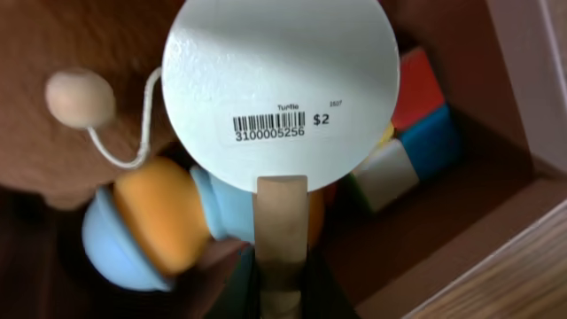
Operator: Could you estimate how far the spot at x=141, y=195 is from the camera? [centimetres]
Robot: 11.9 cm or so.
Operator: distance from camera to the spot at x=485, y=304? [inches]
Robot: I'd estimate 8.6 in.
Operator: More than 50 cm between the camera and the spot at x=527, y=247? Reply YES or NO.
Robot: NO
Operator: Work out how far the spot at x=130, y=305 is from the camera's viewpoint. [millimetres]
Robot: Approximately 163 mm.
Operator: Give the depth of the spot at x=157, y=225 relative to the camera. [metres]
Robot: 0.120 m or so.
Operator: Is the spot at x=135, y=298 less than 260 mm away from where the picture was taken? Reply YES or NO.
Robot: YES
